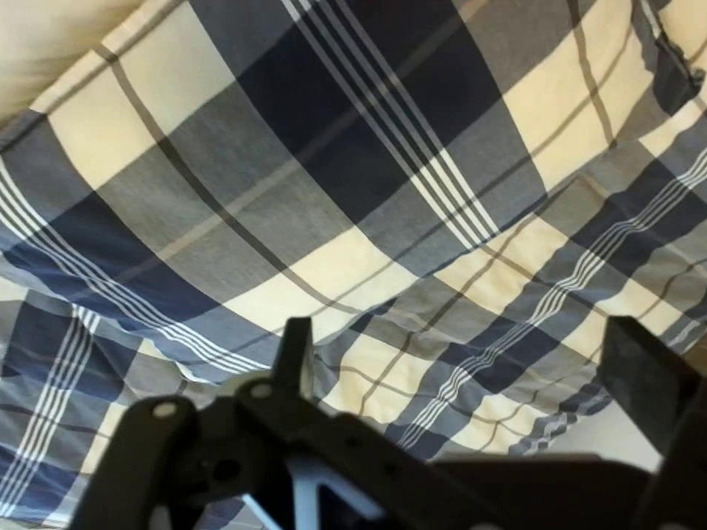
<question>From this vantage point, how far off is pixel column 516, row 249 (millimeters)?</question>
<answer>743</answer>
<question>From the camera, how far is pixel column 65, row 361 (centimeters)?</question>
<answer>70</answer>
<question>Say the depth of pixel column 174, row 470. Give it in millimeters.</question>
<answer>99</answer>
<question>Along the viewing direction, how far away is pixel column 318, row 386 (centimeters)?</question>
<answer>81</answer>
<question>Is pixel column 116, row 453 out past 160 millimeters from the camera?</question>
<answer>no</answer>
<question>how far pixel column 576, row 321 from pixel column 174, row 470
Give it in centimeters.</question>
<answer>86</answer>
